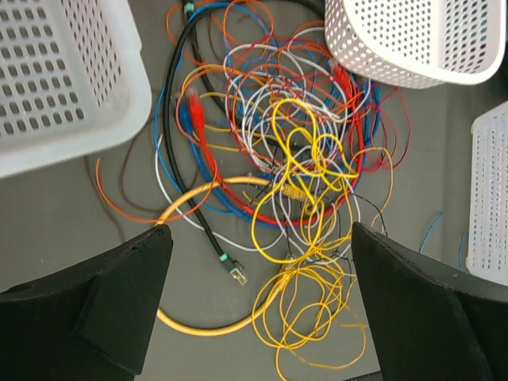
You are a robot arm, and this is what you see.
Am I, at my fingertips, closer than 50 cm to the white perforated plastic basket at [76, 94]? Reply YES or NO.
YES
